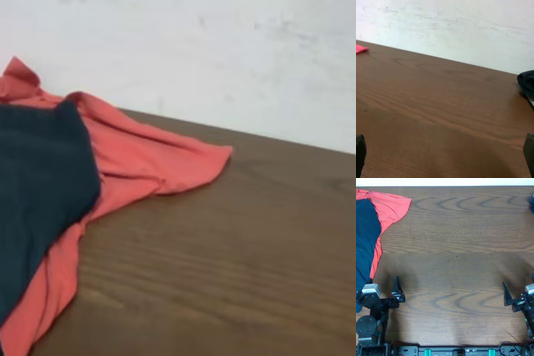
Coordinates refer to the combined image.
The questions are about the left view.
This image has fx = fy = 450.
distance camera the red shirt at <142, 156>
500 millimetres from the camera.
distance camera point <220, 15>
558 millimetres from the camera.
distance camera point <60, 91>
628 millimetres from the camera.
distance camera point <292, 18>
550 millimetres from the camera.
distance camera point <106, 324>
304 millimetres from the camera.
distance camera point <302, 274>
379 millimetres from the camera.
